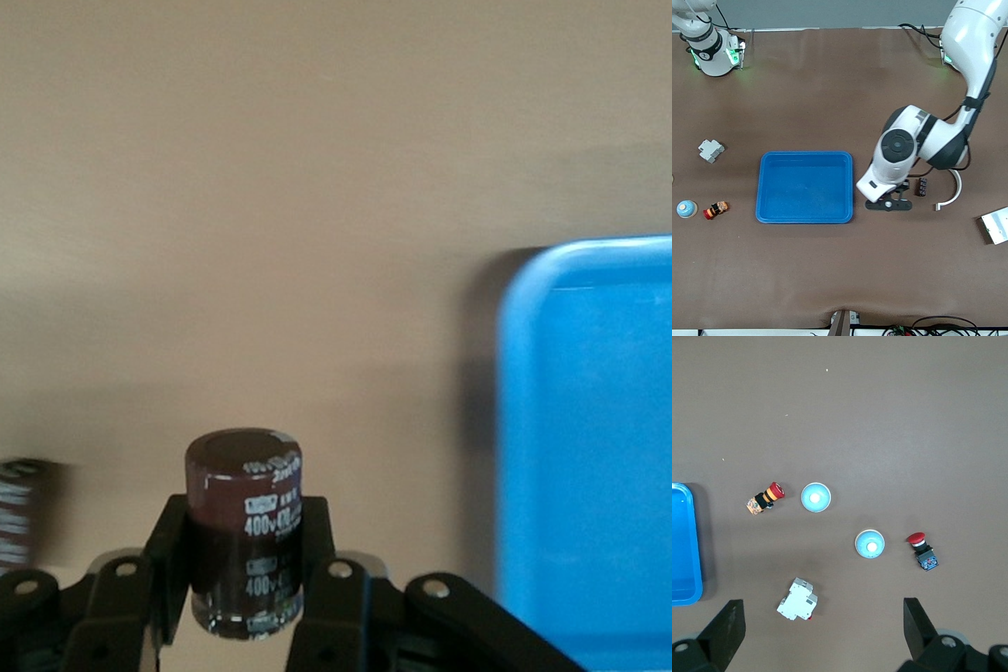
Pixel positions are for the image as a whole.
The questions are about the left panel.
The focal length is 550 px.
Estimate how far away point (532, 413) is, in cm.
28.0
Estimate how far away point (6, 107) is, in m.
0.27
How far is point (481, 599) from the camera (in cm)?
10.6
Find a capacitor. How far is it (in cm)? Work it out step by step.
Location: (244, 531)
Edges: (244, 429), (244, 639)
Size in pixels = 639 - 429 = 210 px
Actual size ≈ 5.2 cm
Depth = focal length × actual size / size in pixels = 550 × 5.2 / 210 = 13.6 cm
